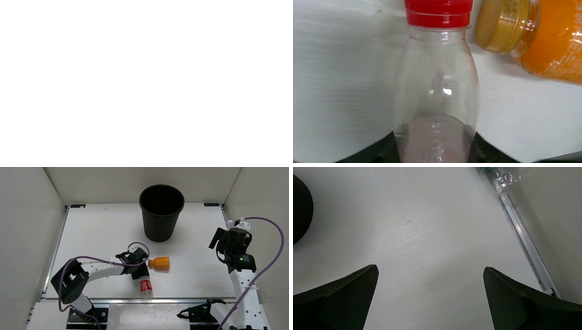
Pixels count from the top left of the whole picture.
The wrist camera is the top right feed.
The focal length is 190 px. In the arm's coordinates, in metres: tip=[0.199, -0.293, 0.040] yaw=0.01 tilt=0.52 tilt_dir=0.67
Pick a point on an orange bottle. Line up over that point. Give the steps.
Orange bottle: at (562, 38)
Going straight down, the gripper lands at: (425, 112)
Gap right in the picture ≈ 0.071 m
Gap up in the picture ≈ 0.069 m
Picture right, in the arm's axes = (cos(yaw), sin(yaw)) = (cos(0.01), sin(0.01)) = (1.000, 0.010)
Picture up, in the arm's axes = (-sin(yaw), cos(yaw)) = (-0.010, 1.000)
Move = gap right * picture right + gap up * picture up = 0.071 * (1.000, 0.010) + 0.069 * (-0.010, 1.000) = (0.070, 0.070) m
Target = tip + move = (0.199, -0.293) + (0.070, 0.070) = (0.269, -0.223) m
Distance to move = sqrt(0.070^2 + 0.070^2) = 0.099 m
Lined up already (within 0.02 m)? 0.099 >= 0.02, so no
